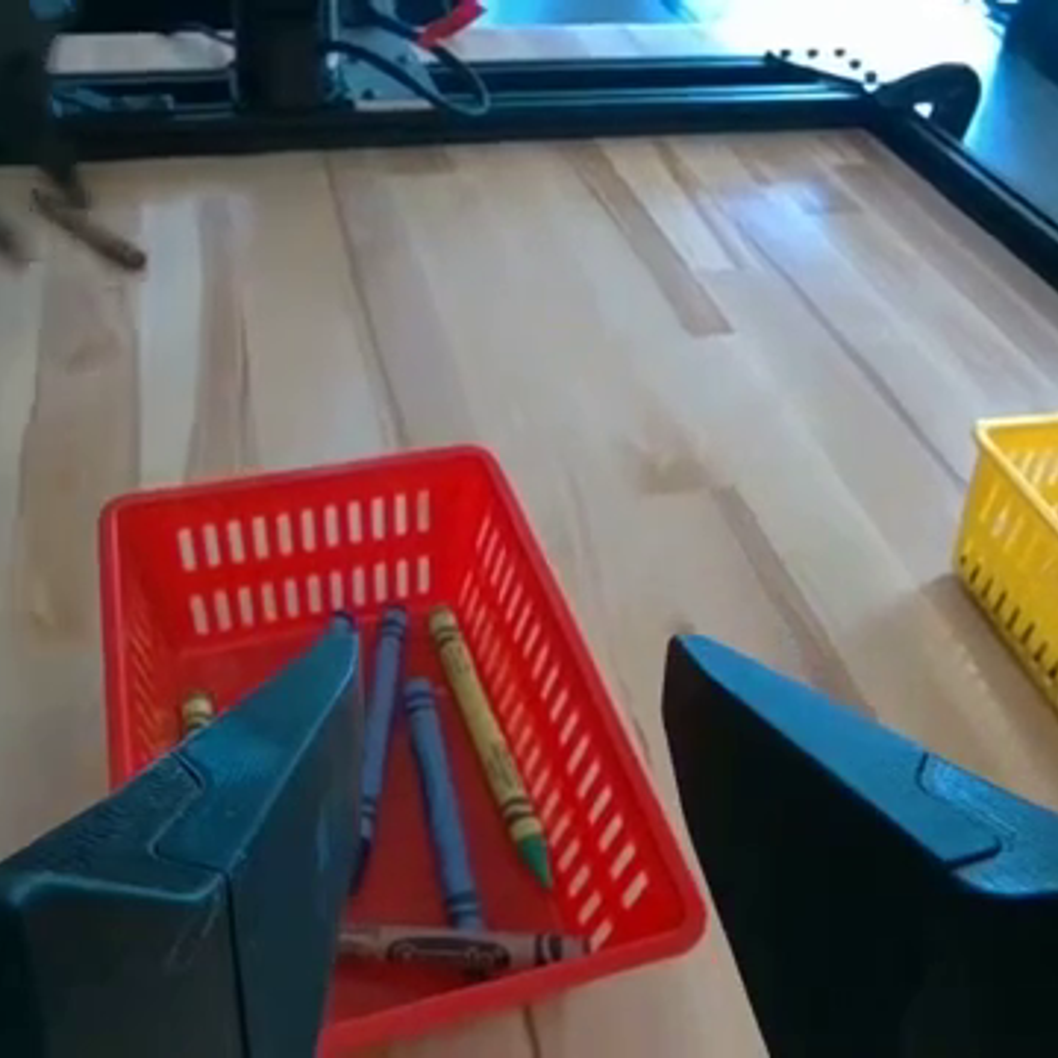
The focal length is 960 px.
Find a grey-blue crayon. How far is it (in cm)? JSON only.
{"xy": [424, 718], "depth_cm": 27.4}
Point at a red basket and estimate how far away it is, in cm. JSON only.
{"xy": [239, 556], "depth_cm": 28.1}
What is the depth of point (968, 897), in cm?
5.7
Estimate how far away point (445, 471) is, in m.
0.28
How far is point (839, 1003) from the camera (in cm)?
7.2
